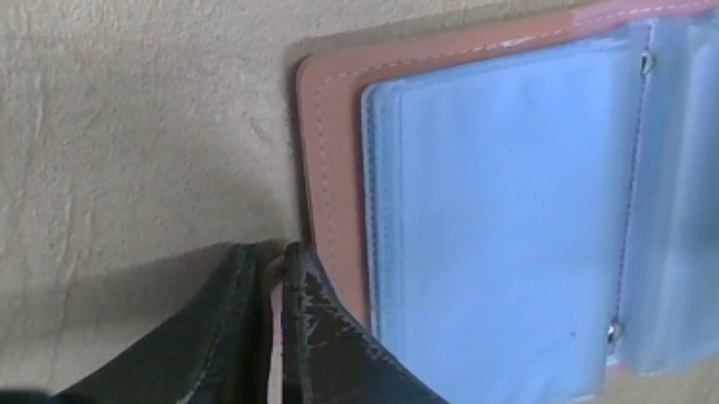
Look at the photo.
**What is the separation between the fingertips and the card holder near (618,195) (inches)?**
3.2

